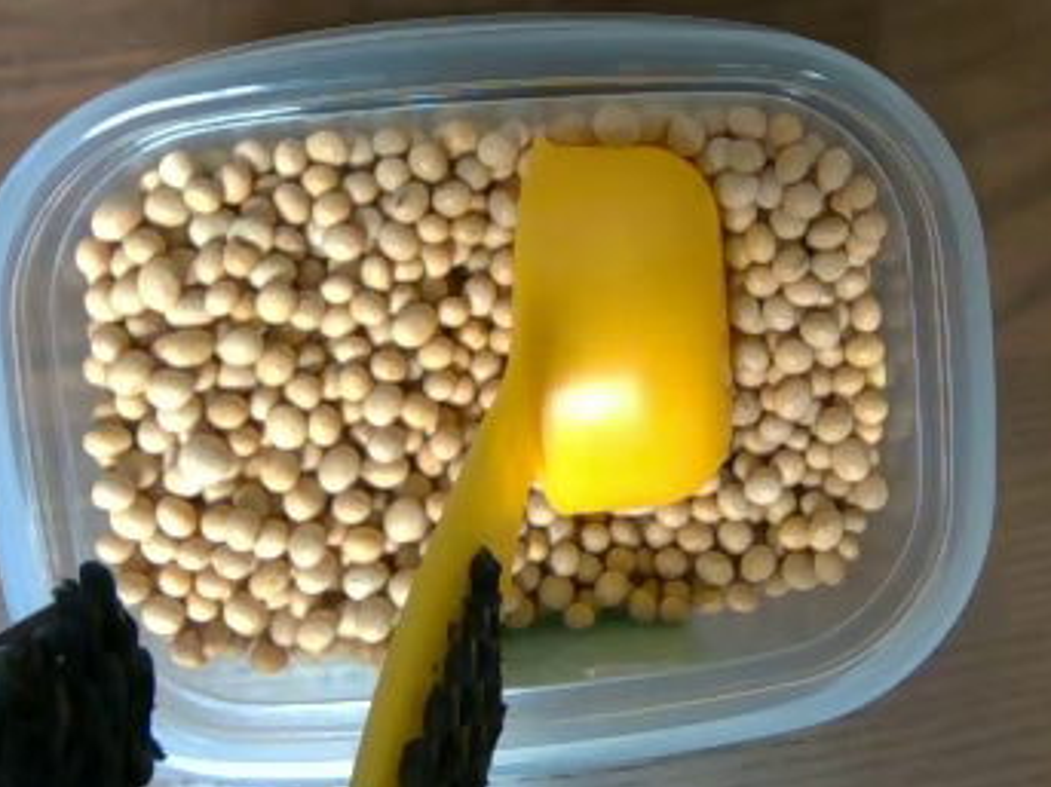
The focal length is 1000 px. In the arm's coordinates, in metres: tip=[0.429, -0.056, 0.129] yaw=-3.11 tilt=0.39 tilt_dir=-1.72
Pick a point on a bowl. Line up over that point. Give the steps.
Bowl: pixel (629, 693)
Spot straight below the gripper: (582, 495)
Offset right in the picture ≈ 0.009 m
Offset up in the picture ≈ -0.035 m
Picture right, in the arm's axes = (cos(yaw), sin(yaw)) = (cos(-3.11), sin(-3.11)) = (-1.000, -0.032)
Picture up, in the arm's axes = (-sin(yaw), cos(yaw)) = (0.032, -1.000)
Move = offset right × picture right + offset up × picture up = 0.009 × (-1.000, -0.032) + (-0.035) × (0.032, -1.000) = (-0.010, 0.035) m
Target = tip + move = (0.429, -0.056) + (-0.010, 0.035) = (0.419, -0.021) m
Distance to move = √((-0.010)² + 0.035²) = 0.036 m
Lined up already (within 0.02 m)? 0.036 ≥ 0.02, so no
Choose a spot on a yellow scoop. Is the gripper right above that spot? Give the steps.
Yellow scoop: pixel (608, 417)
Spot straight below the gripper: (582, 495)
Offset right in the picture ≈ 0.004 m
Offset up in the picture ≈ 0.014 m
Picture right, in the arm's axes = (cos(yaw), sin(yaw)) = (cos(-3.11), sin(-3.11)) = (-1.000, -0.032)
Picture up, in the arm's axes = (-sin(yaw), cos(yaw)) = (0.032, -1.000)
Move = offset right × picture right + offset up × picture up = 0.004 × (-1.000, -0.032) + 0.014 × (0.032, -1.000) = (-0.004, -0.014) m
Target = tip + move = (0.429, -0.056) + (-0.004, -0.014) = (0.425, -0.070) m
Distance to move = √((-0.004)² + (-0.014)²) = 0.015 m
Lined up (within 0.02 m)? 0.015 < 0.02, so yes
